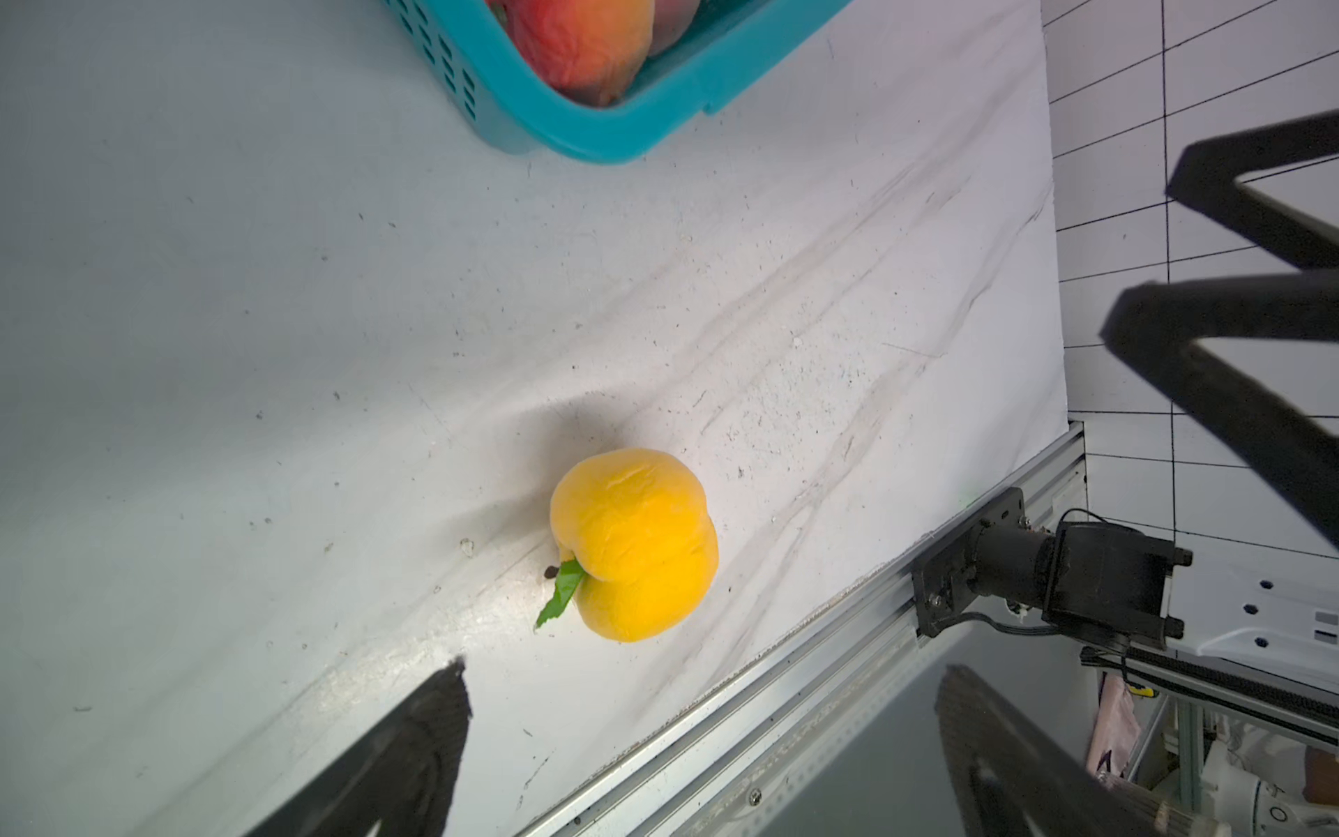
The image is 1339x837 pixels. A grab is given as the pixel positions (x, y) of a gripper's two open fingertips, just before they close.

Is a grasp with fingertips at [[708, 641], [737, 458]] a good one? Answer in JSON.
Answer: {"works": false, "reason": "misses"}

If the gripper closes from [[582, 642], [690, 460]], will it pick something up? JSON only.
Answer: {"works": true}

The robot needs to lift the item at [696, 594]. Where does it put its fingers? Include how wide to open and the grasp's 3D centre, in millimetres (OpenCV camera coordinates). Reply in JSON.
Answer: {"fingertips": [[577, 639], [673, 446]], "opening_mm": 90, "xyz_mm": [-26, 51, 213]}

